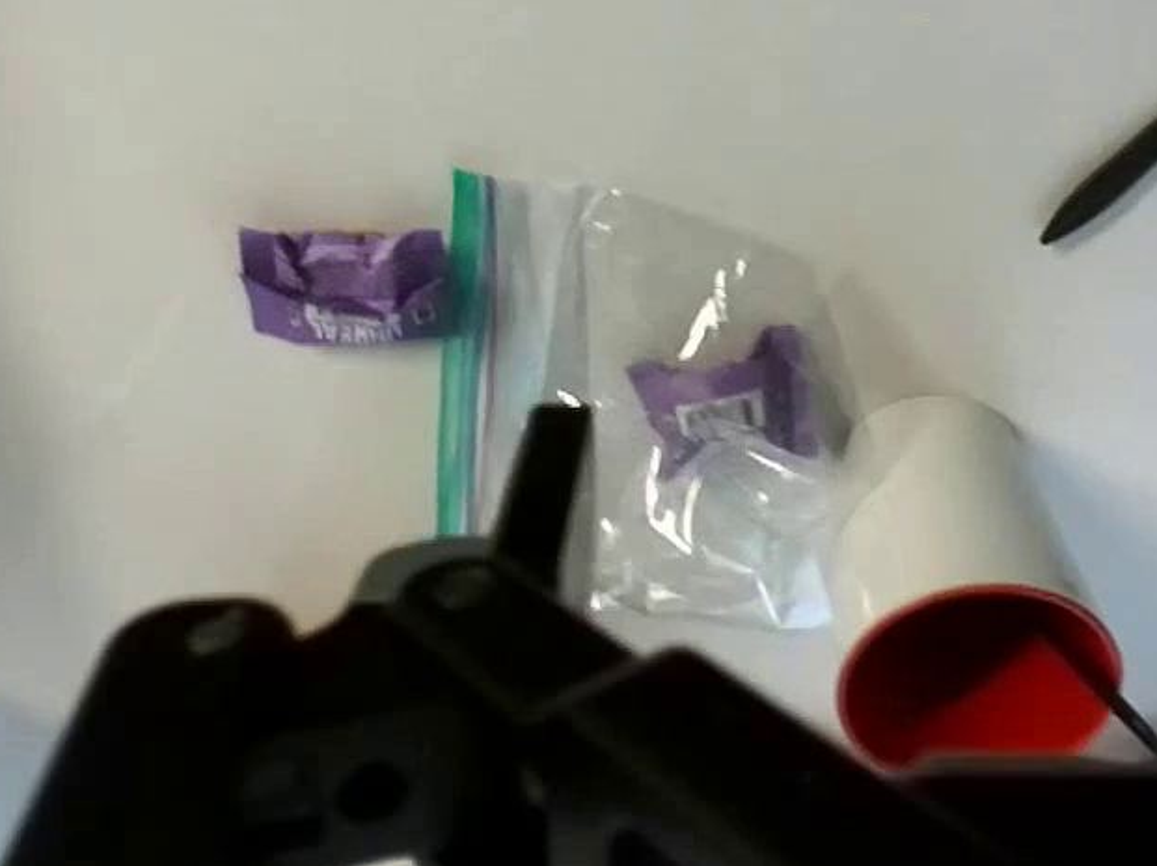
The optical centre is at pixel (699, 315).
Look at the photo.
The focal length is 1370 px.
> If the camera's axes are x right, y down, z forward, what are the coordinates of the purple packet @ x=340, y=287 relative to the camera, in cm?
(-12.5, -1.0, 47.1)
